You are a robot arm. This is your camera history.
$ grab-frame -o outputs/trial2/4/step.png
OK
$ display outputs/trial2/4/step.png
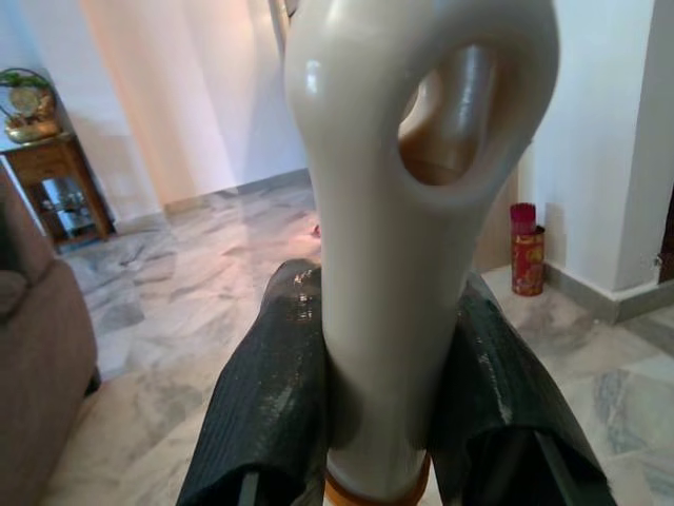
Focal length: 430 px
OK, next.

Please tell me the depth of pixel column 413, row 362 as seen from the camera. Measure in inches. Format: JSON {"value_in": 2.5}
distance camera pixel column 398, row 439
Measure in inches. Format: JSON {"value_in": 2.8}
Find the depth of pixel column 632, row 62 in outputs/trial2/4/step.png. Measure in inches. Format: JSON {"value_in": 38.0}
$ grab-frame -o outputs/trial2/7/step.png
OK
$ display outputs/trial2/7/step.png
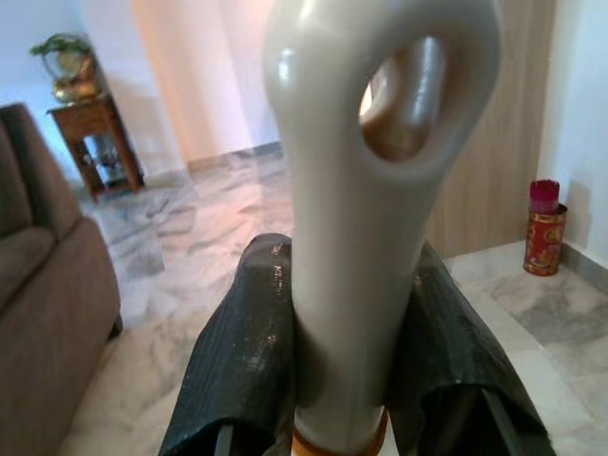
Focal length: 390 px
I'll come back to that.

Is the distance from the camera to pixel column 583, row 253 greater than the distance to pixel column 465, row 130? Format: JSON {"value": true}
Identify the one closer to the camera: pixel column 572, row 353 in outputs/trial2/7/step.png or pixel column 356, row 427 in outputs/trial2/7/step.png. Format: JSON {"value": "pixel column 356, row 427 in outputs/trial2/7/step.png"}
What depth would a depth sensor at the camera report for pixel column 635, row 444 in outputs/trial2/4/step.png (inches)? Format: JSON {"value_in": 36.5}
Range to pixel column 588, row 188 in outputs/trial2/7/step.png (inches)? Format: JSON {"value_in": 45.2}
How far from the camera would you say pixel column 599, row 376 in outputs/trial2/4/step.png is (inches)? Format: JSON {"value_in": 42.4}
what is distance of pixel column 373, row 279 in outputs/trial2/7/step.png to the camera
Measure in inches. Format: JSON {"value_in": 2.3}
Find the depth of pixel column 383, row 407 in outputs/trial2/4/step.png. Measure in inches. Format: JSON {"value_in": 2.7}
